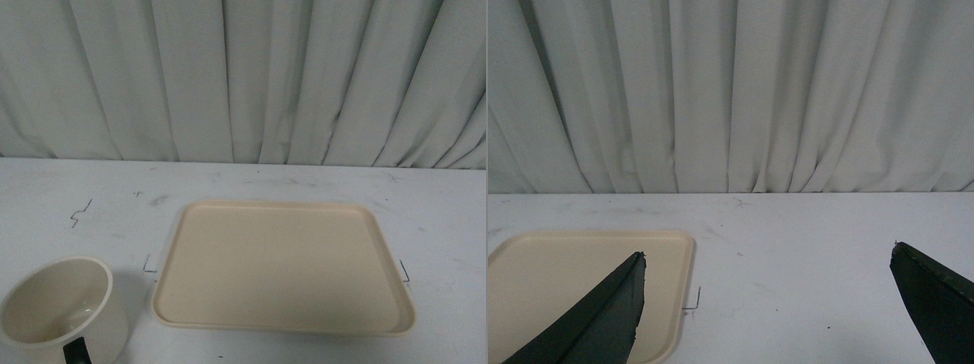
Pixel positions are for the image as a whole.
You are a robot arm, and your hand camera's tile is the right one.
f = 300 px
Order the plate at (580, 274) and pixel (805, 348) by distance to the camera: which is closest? pixel (805, 348)
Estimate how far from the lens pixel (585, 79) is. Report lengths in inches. 17.7 inches
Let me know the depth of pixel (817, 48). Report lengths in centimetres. 45.7 centimetres
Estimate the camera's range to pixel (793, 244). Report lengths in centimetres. 49.1 centimetres
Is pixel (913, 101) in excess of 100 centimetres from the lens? no
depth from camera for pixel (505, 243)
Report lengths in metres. 0.478 metres
